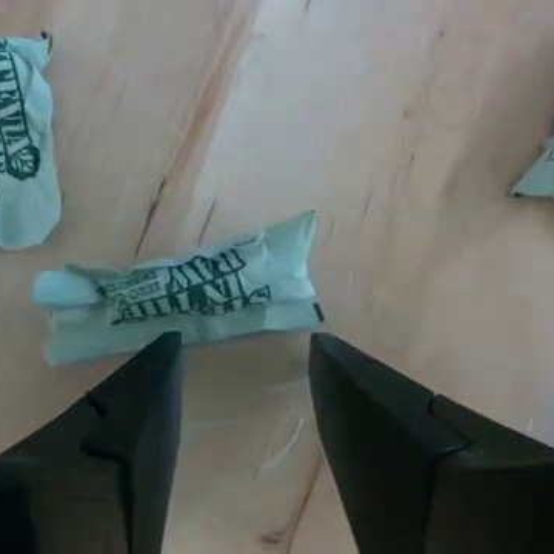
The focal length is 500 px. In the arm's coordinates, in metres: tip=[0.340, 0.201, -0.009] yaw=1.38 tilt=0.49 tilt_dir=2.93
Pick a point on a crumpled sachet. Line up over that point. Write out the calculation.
Crumpled sachet: pixel (180, 290)
Spot straight below the gripper: (259, 359)
Error right in the image: about -0.017 m
Error up in the image: about 0.014 m
Image right, in the arm's axes = (cos(yaw), sin(yaw)) = (cos(1.38), sin(1.38)) = (0.190, 0.982)
Image up, in the arm's axes = (-sin(yaw), cos(yaw)) = (-0.982, 0.190)
Move = error right * image right + error up * image up = -0.017 * (0.190, 0.982) + 0.014 * (-0.982, 0.190) = (-0.017, -0.014) m
New position = tip + move = (0.340, 0.201) + (-0.017, -0.014) = (0.323, 0.187) m
Distance to move = sqrt((-0.017)^2 + (-0.014)^2) = 0.022 m
Lined up before moving (within 0.02 m)? 0.022 >= 0.02, so no
